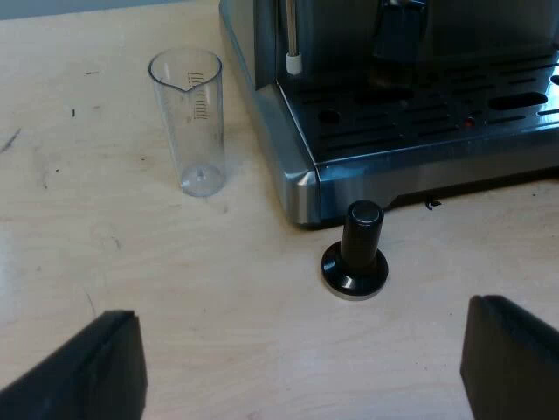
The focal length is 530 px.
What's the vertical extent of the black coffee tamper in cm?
7.1cm
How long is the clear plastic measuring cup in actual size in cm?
11.7cm
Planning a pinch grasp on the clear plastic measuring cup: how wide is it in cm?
4.3cm
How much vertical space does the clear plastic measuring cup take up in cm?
11.2cm
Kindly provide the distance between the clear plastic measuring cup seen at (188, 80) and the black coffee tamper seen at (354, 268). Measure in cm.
18.5cm
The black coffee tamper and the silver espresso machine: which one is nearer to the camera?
the black coffee tamper
